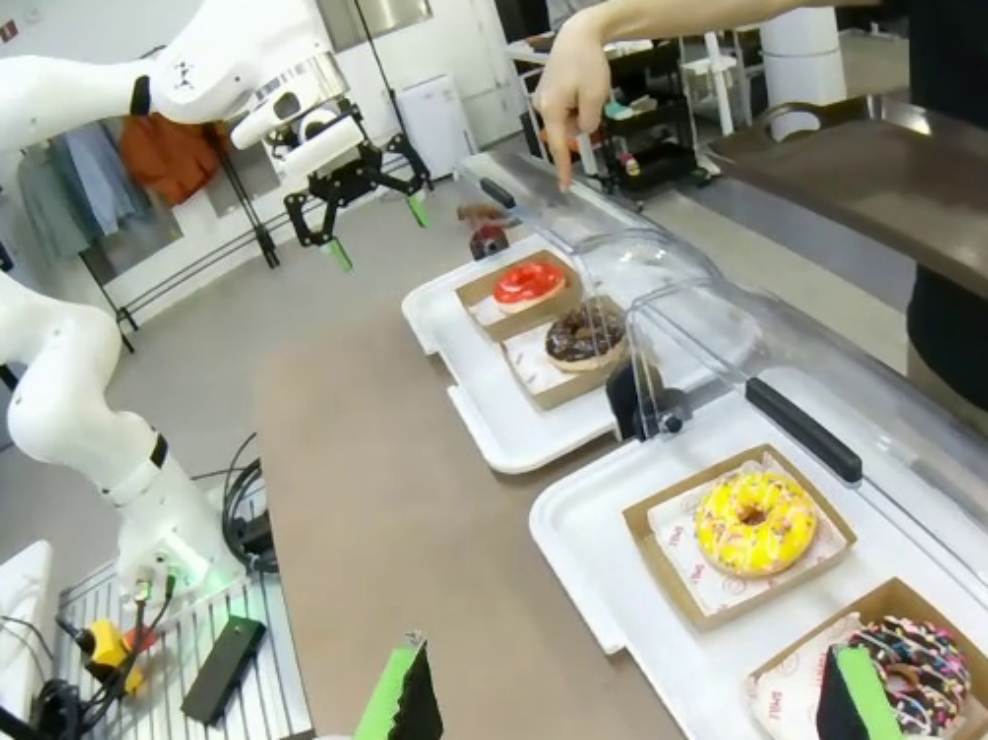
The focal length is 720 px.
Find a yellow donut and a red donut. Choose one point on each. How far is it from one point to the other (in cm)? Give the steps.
Yellow donut: at (758, 518), depth ≈ 55.4 cm
Red donut: at (530, 282), depth ≈ 89.2 cm
Gap in the image plane ≈ 34.8 cm
Depth gap = 89.2 - 55.4 = 33.8 cm
Straight-line distance = √(gap in the image plane² + depth gap²) = √(34.8² + 33.8²) = 48.5 cm
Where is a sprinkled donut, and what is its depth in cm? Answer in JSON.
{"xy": [924, 674], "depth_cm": 41.5}
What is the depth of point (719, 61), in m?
2.914
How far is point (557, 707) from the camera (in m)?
0.513
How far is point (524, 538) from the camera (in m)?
0.637
